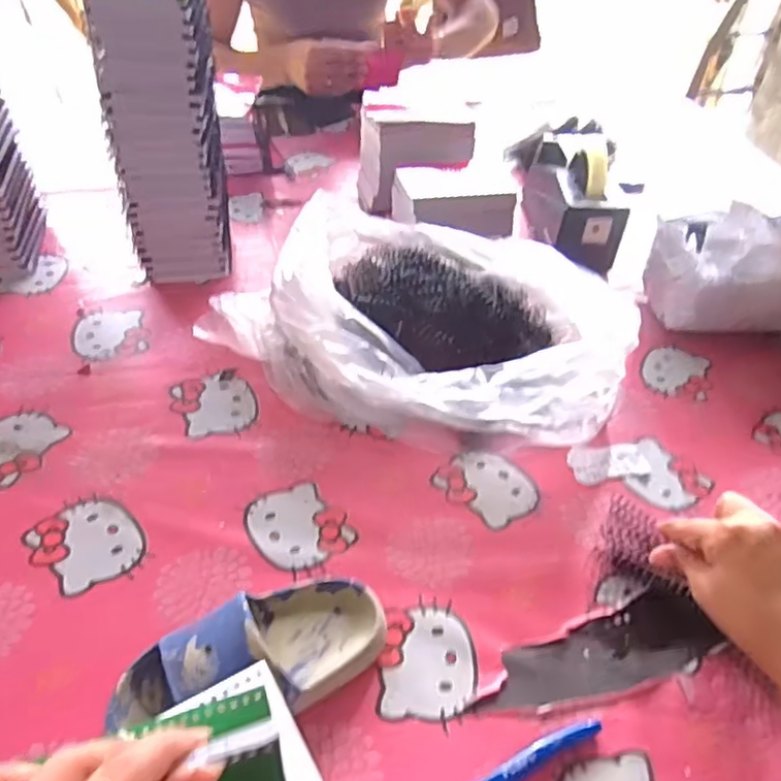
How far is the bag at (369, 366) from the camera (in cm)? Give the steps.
Edge pixels: (211, 298), (618, 403)
True span across the view ≈ 40.5 cm
Span in pixels = √((618 − 211)² + (403 − 298)²) = 420 px
Focal length ≈ 660 px
Distance from the camera = focal length × true span ÷ span in pixels = 660 × 40.5 ÷ 420 = 63.6 cm
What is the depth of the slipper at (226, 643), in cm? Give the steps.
Edge pixels: (119, 679), (385, 634)
True span across the view ≈ 16.9 cm
Span in pixels = √((385 − 119)² + (679 − 634)²) = 270 px
Distance from the camera = focal length × true span ÷ span in pixels = 660 × 16.9 ÷ 270 = 41.3 cm
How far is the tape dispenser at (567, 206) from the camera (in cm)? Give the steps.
Edge pixels: (562, 123), (606, 277)
True span across the view ≈ 20.3 cm
Span in pixels = √((606 − 562)² + (277 − 123)²) = 160 px
Distance from the camera = focal length × true span ÷ span in pixels = 660 × 20.3 ÷ 160 = 83.7 cm
